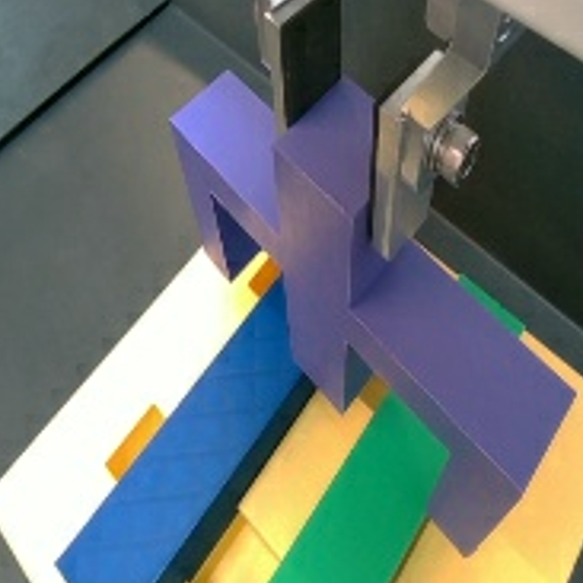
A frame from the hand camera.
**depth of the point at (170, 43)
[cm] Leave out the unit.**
46.1

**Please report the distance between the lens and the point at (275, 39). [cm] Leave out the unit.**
13.2

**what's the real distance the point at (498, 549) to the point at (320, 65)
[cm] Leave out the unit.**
17.8

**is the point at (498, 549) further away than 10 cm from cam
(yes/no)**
Yes

